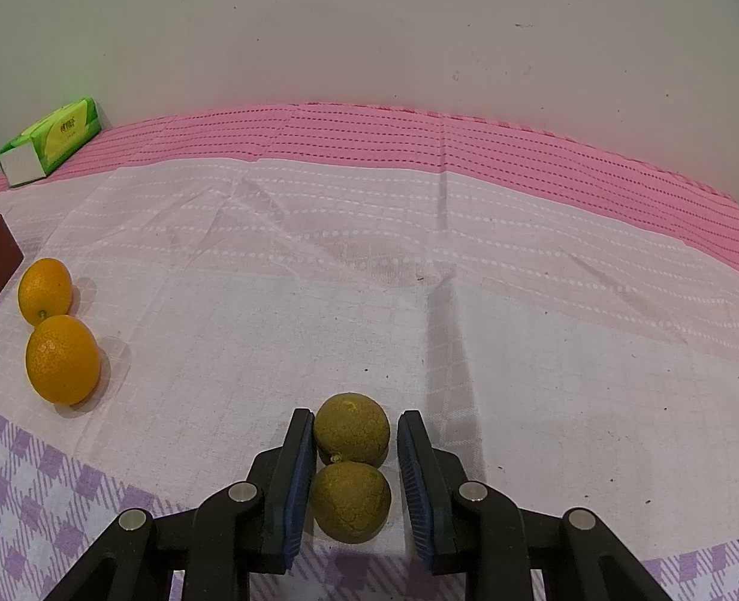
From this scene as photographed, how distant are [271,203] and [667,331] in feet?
0.83

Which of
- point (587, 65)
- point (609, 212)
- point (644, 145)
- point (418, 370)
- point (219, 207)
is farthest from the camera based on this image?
point (644, 145)

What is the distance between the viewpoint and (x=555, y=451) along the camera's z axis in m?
0.12

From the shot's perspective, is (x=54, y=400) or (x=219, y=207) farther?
(x=219, y=207)

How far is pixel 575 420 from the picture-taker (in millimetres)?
126

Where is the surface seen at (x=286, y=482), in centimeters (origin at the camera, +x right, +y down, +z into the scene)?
(-1.9, 4.3, 7.8)

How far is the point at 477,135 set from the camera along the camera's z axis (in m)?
0.32

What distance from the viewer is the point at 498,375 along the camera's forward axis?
13.8 centimetres

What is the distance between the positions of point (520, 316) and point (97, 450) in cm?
19.2

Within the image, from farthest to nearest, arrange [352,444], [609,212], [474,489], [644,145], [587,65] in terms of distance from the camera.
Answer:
[644,145] > [587,65] > [609,212] > [352,444] > [474,489]

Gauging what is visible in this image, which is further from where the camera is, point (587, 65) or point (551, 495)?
point (587, 65)

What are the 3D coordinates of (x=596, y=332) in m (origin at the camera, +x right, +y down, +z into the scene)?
(0.113, 0.014, 0.159)

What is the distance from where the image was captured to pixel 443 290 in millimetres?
169

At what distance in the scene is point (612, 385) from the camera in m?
0.14

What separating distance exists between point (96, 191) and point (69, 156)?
195 mm

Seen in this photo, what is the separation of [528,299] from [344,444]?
0.12 m

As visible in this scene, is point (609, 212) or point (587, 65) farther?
point (587, 65)

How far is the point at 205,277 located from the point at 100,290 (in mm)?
68

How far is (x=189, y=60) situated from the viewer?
32.8cm

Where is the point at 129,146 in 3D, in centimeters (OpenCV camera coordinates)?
(-26.4, -18.0, 32.4)

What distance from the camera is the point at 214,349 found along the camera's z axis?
14.5 centimetres

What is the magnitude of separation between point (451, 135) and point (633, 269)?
0.20 meters

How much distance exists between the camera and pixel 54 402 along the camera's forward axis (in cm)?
10.7
